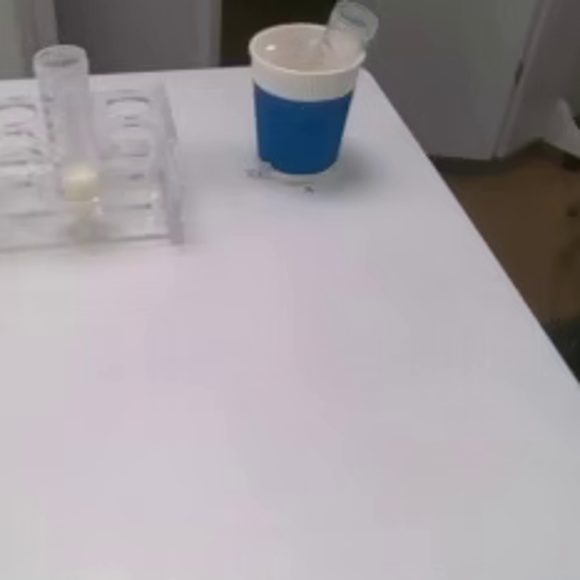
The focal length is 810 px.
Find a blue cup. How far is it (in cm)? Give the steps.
Pixel: (304, 58)
Edge pixels: (275, 169), (314, 25)
Span in the image = sqrt((314 - 275)**2 + (169 - 25)**2) = 149 px
Physical span ~ 10.1 cm
Depth = focal length * physical span / span in the image = 810 * 10.1 / 149 = 54.9 cm
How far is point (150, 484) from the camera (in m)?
0.386
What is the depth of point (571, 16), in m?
1.631
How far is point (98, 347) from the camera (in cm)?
45.3
